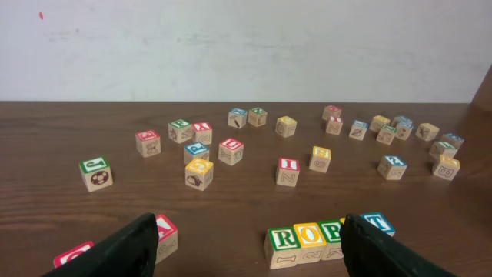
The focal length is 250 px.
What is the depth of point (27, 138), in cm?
40.8
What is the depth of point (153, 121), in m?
0.51
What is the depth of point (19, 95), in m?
0.51
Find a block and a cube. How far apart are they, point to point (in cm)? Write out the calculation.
Block: pixel (94, 168), depth ~ 32.0 cm
Cube: pixel (392, 168), depth ~ 41.2 cm
Gap across the image ~ 43.7 cm
Depth gap = 41.2 - 32.0 = 9.2 cm
Distance = sqrt(gap across the image**2 + depth gap**2) = sqrt(43.7**2 + 9.2**2) = 44.7 cm
